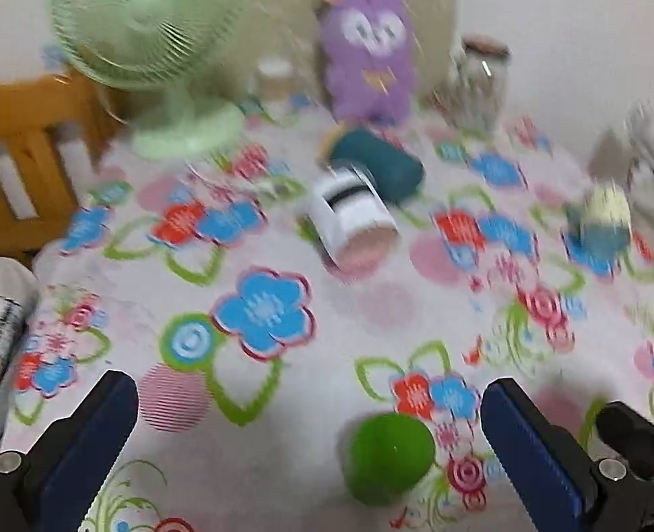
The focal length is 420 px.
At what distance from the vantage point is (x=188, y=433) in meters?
0.265

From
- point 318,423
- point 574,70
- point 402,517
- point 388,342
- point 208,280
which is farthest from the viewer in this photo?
point 574,70

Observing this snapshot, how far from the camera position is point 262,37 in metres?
0.571

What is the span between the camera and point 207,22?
14.98 inches

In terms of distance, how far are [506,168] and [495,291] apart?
0.241m

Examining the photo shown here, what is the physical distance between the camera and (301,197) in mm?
457

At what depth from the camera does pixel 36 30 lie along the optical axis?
45.8cm

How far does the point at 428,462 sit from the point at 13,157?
78.3cm

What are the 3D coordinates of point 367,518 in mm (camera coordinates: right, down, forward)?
(28, 161, 230)

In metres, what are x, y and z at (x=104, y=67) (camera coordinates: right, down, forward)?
(-0.243, -0.218, 0.371)

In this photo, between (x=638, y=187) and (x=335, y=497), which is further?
(x=638, y=187)

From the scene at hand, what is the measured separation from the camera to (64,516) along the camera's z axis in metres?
0.059

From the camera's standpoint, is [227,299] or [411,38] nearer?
[227,299]

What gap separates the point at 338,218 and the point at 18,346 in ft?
1.501

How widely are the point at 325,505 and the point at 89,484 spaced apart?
0.202 m

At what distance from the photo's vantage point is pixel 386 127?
0.590m

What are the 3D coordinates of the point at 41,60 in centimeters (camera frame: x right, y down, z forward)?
(-46.4, -33.6, 49.7)

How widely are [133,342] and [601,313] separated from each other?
0.442 meters

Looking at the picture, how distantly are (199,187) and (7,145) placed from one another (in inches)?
17.58

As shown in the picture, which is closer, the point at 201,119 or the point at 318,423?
the point at 318,423

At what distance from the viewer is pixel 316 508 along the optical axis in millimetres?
234

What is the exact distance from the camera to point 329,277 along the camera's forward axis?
374 mm

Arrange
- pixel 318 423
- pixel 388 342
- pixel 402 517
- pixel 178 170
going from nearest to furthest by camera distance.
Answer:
pixel 402 517 < pixel 318 423 < pixel 388 342 < pixel 178 170
